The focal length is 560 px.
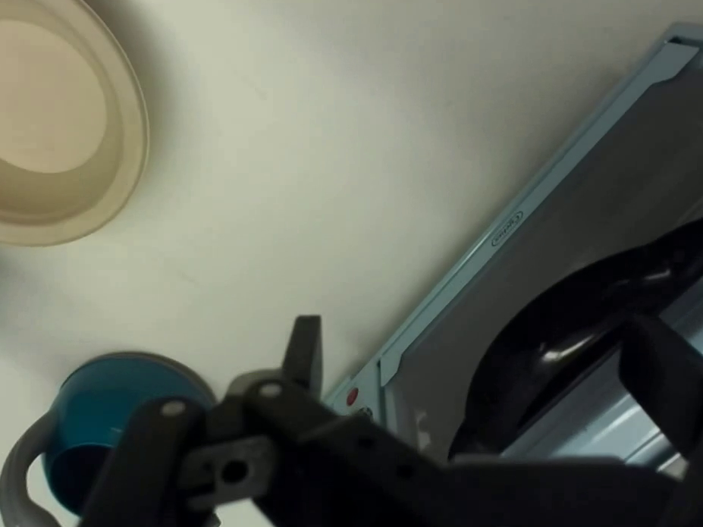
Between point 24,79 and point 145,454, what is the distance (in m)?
0.309

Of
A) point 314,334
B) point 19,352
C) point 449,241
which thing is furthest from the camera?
point 19,352

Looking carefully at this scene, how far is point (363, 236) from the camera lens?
1.224 feet

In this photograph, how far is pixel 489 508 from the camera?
0.075 meters

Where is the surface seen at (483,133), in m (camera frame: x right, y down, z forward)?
(0.081, -0.080, 0.342)

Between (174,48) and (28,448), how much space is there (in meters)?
0.264

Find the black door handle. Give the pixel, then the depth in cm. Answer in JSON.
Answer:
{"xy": [574, 309], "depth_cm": 19.4}

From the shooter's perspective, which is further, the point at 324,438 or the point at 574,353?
the point at 574,353

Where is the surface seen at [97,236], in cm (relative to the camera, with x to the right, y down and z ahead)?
(-16.8, -1.8, 37.1)

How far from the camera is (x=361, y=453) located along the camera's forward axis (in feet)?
0.291

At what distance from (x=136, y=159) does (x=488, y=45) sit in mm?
208

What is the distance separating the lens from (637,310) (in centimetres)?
19.0

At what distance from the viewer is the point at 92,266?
38.1 cm

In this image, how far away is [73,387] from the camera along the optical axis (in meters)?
0.395

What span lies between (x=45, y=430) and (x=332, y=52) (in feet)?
1.003

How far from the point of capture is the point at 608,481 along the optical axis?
90mm

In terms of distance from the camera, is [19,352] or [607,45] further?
[19,352]

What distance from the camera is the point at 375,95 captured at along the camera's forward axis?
331mm
